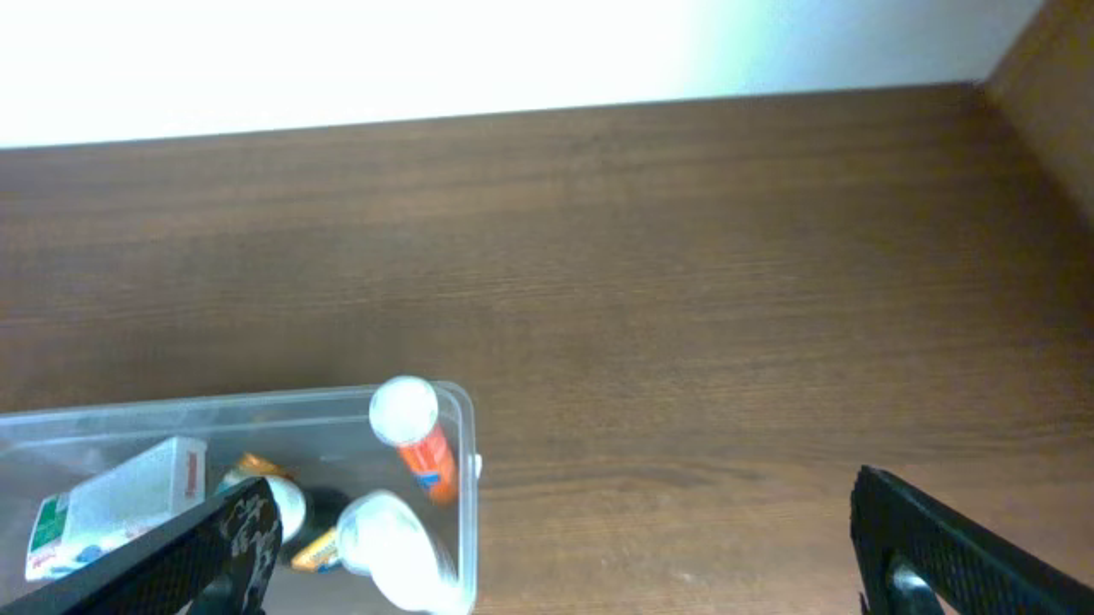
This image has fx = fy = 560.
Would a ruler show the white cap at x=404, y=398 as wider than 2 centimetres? Yes
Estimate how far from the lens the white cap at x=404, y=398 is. The white cap at x=404, y=398 sits about 28.4 centimetres away.
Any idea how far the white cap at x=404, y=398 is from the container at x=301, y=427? Somewhere around 12.2 centimetres.
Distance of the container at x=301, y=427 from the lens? Roughly 36.3 centimetres.
